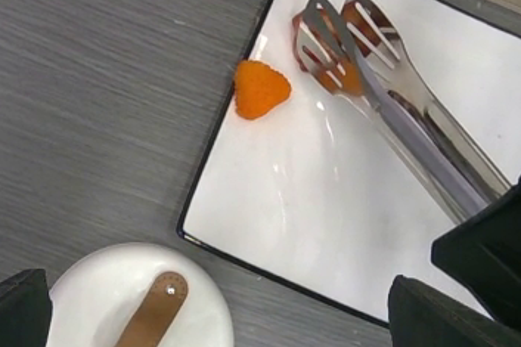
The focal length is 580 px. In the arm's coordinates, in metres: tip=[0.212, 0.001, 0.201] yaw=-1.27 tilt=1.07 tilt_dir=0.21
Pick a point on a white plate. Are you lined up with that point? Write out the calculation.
White plate: at (303, 195)
Where the gripper would land, going straight down: (165, 304)
Error right in the picture ≈ 0.081 m
Error up in the picture ≈ 0.065 m
Picture right, in the arm's axes = (cos(yaw), sin(yaw)) = (cos(-1.27), sin(-1.27)) = (0.296, -0.955)
Picture up, in the arm's axes = (-sin(yaw), cos(yaw)) = (0.955, 0.296)
Move = error right × picture right + error up × picture up = 0.081 × (0.296, -0.955) + 0.065 × (0.955, 0.296) = (0.086, -0.058) m
Target = tip + move = (0.212, 0.001) + (0.086, -0.058) = (0.298, -0.057) m
Distance to move = √(0.086² + (-0.058)²) = 0.104 m
Lined up (within 0.02 m)? 0.104 ≥ 0.02, so no
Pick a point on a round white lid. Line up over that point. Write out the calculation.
Round white lid: at (96, 297)
Where the gripper would land, going straight down: (165, 304)
Error right in the picture ≈ -0.035 m
Error up in the picture ≈ 0.002 m
Picture right, in the arm's axes = (cos(yaw), sin(yaw)) = (cos(-1.27), sin(-1.27)) = (0.296, -0.955)
Picture up, in the arm's axes = (-sin(yaw), cos(yaw)) = (0.955, 0.296)
Move = error right × picture right + error up × picture up = -0.035 × (0.296, -0.955) + 0.002 × (0.955, 0.296) = (-0.008, 0.034) m
Target = tip + move = (0.212, 0.001) + (-0.008, 0.034) = (0.204, 0.035) m
Distance to move = √((-0.008)² + 0.034²) = 0.035 m
Lined up already (within 0.02 m)? 0.035 ≥ 0.02, so no
